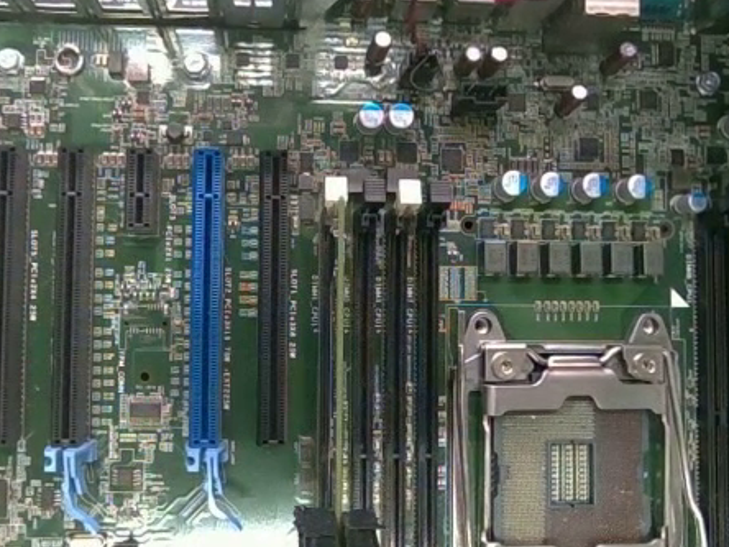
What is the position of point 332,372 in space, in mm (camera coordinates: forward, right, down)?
(204, -10, 31)

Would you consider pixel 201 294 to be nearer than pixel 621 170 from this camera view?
Yes

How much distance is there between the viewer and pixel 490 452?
207 millimetres

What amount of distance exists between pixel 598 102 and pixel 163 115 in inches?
5.68

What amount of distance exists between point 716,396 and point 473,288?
8.9 centimetres

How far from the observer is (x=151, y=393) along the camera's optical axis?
0.197 meters

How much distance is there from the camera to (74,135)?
7.83 inches

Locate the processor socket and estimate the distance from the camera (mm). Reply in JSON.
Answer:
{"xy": [570, 462], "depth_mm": 212}

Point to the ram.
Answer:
[340,363]

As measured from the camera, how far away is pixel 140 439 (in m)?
0.195

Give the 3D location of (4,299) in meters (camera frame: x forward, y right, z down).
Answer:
(0.190, -0.111, 0.008)

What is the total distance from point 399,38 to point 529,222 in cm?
7.4

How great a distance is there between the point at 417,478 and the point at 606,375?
68 mm

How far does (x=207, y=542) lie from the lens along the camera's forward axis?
0.196 meters

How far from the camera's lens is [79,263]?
0.195 metres

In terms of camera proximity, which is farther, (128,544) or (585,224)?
(585,224)

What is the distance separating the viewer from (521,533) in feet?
0.681

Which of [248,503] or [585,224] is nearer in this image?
[248,503]

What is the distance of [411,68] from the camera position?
209mm
